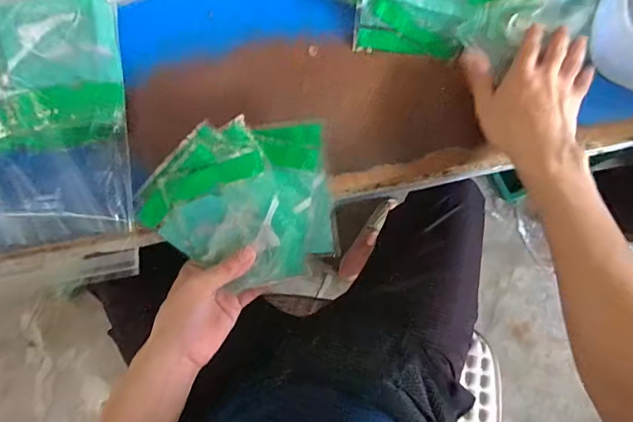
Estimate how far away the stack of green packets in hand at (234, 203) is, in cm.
41.4
